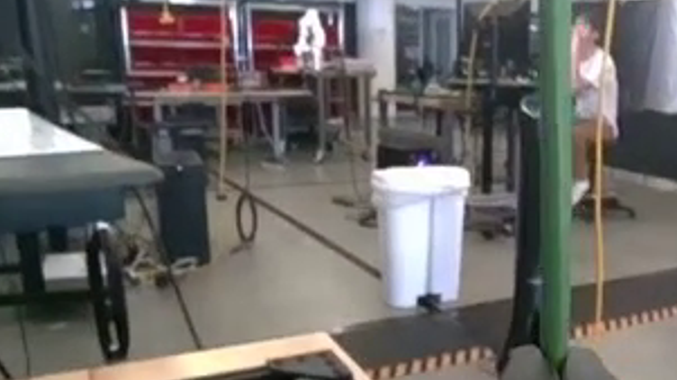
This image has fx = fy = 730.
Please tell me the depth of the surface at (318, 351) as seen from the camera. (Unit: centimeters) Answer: I'd say 70.0 cm.
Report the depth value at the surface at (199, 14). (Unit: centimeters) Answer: About 550.3 cm.
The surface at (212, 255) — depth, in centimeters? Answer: The surface at (212, 255) sits about 433.0 cm away.
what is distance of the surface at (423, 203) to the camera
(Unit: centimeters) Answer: Looks like 329.9 cm.
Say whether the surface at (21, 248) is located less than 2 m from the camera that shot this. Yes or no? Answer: No.
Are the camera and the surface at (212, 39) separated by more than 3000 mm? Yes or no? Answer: Yes.
